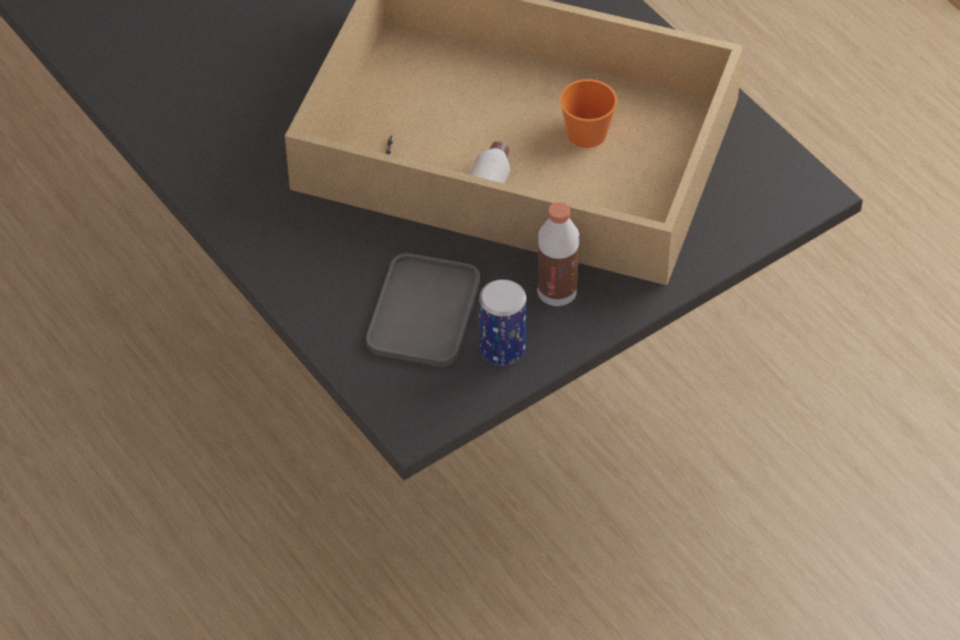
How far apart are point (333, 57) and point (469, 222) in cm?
34.4

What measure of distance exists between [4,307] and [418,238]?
103.8 centimetres

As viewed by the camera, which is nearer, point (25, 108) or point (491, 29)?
point (491, 29)

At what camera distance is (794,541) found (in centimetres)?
424.1

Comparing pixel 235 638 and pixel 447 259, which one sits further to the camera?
pixel 235 638

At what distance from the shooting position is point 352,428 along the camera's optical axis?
4.393m

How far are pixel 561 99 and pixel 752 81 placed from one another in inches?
41.61

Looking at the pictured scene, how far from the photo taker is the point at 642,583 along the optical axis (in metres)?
4.191

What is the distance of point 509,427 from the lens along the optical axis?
439.2 centimetres

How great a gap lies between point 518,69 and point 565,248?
0.501m

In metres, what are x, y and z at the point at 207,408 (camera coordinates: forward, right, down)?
(4.421, -0.470, 0.153)

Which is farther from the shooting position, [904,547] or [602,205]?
[904,547]

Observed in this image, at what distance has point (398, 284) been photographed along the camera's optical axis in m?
3.800

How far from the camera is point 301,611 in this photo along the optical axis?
4.162 meters

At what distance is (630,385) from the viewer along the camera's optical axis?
175.08 inches

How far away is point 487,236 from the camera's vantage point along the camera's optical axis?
3852mm

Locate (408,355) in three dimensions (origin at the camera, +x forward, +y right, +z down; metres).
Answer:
(3.704, -0.103, 0.051)

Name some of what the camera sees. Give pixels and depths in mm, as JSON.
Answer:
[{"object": "tray", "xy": [423, 309], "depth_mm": 3770}, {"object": "bottle", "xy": [558, 257], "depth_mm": 3691}]
